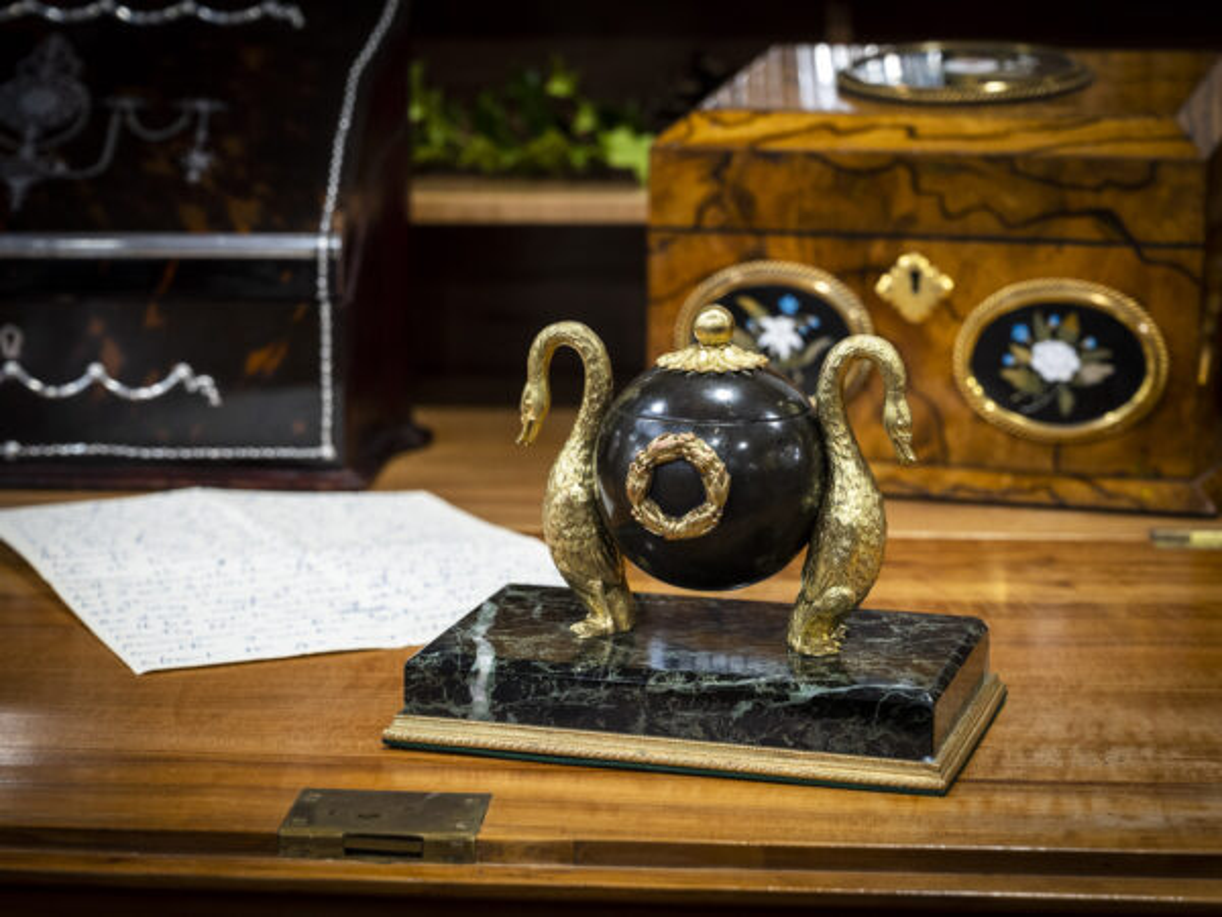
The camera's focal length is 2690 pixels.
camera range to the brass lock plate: 32.3 inches.
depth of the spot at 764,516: 34.1 inches.
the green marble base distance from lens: 34.0 inches.
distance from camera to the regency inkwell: 34.0 inches.
